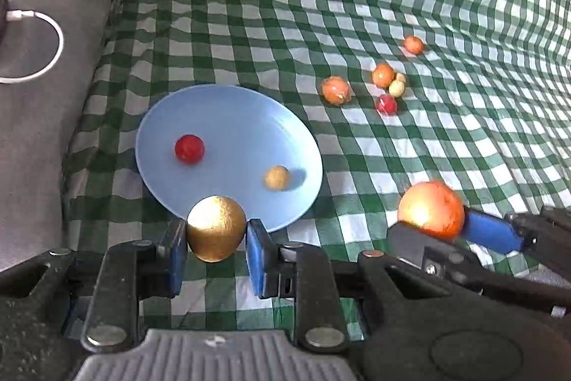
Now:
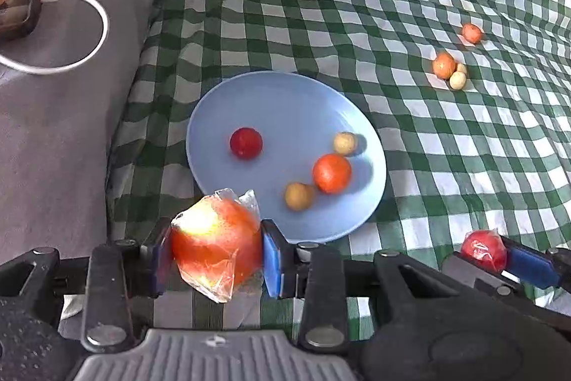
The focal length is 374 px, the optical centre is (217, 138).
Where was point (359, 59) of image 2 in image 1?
[298, 73]
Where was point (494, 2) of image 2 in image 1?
[438, 14]
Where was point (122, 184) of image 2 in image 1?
[77, 186]
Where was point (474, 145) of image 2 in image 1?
[412, 147]
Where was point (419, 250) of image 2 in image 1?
[358, 243]
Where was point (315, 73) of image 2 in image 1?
[256, 85]
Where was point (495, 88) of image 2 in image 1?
[436, 94]
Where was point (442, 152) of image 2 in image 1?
[380, 154]
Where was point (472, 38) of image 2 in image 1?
[414, 49]
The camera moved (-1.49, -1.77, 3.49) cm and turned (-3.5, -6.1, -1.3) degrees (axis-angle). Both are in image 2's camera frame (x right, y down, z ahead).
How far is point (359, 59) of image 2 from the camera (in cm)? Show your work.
Same point in image 1: (298, 73)
Lens distortion: too large to triangulate
Estimated depth ≈ 47.3 cm
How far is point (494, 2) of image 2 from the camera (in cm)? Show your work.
Same point in image 1: (438, 14)
Lens distortion: too large to triangulate
Estimated depth ≈ 62.7 cm
